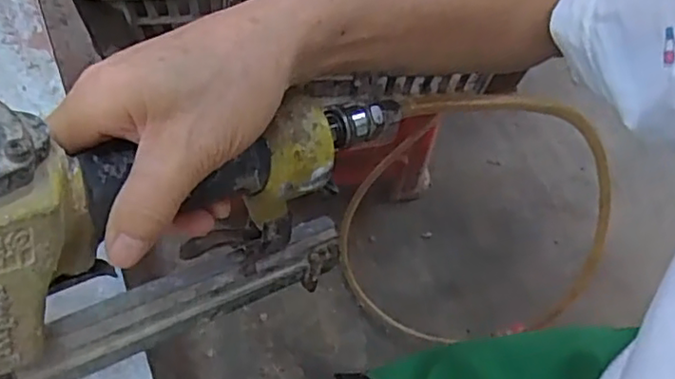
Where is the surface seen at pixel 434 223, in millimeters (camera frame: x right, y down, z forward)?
(160, 58, 1125)

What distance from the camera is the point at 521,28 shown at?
34.1cm

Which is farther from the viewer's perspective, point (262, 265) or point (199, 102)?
point (262, 265)

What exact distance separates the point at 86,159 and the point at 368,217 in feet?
2.800

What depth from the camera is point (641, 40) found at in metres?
0.304

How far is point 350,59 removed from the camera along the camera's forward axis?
0.299 m

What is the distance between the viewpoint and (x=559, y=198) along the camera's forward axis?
117.6cm

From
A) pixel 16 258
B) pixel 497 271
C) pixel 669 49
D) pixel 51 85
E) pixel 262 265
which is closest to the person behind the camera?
pixel 16 258

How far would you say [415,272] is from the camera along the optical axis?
42.42 inches

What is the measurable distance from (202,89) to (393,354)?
86.7 cm

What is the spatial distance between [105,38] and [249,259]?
0.915 ft

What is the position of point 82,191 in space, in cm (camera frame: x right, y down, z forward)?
(-9.7, 0.1, 23.1)

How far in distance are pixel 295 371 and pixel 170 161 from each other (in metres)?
0.839

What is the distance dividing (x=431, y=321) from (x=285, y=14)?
0.838m

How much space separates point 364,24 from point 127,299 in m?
0.173

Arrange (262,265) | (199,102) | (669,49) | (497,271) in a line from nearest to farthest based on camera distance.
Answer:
(199,102), (669,49), (262,265), (497,271)

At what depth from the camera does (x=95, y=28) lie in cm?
49.9

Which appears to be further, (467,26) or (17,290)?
(467,26)

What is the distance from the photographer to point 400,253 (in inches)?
42.53

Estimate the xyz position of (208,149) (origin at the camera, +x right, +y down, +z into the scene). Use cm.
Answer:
(-4.9, -1.5, 23.9)

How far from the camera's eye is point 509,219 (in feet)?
3.786

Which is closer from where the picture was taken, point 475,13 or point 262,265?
point 475,13

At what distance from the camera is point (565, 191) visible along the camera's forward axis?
117.9cm
